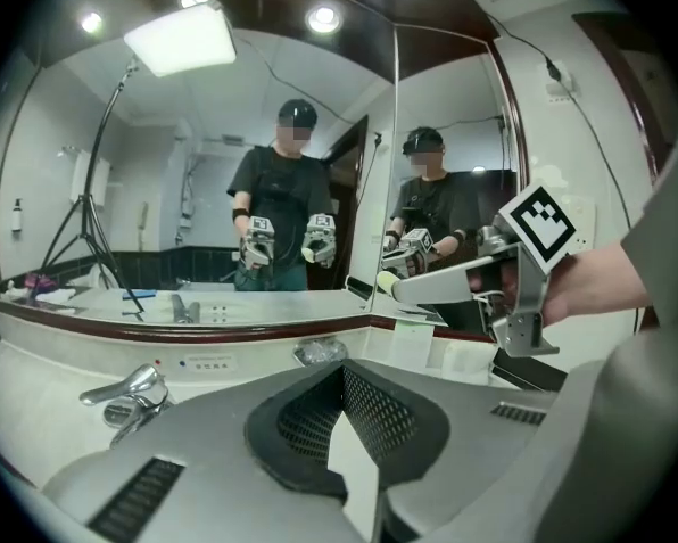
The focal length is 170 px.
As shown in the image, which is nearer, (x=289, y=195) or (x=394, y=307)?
(x=394, y=307)

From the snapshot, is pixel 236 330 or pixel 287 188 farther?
pixel 287 188

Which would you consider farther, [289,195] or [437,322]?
[289,195]

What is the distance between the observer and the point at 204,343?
25.0 cm

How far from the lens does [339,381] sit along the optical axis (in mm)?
96

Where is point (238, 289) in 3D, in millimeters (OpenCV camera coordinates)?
(-550, 98, 855)

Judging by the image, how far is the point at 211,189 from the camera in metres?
1.72

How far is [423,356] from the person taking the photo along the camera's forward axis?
13.90 inches

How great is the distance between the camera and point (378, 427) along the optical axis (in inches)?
2.58

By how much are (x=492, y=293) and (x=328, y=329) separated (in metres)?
0.31

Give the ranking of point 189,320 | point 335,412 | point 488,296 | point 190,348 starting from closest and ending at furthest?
point 335,412
point 488,296
point 190,348
point 189,320

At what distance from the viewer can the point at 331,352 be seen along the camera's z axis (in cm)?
33.1

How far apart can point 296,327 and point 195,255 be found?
7.689ft

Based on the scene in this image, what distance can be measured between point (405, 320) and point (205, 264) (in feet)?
8.16

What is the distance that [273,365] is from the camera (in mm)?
323

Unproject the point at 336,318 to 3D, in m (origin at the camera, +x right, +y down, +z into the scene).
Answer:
(-0.007, 0.105, 0.378)

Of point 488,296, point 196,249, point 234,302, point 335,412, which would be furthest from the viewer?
point 196,249

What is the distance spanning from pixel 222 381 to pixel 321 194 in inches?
34.85

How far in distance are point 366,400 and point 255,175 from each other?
0.97 m

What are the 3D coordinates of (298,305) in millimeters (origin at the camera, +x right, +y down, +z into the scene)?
(-188, 159, 777)

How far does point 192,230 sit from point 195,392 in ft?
7.49

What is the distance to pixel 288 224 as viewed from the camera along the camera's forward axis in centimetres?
86.1

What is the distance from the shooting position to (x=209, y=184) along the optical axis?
169.8 centimetres
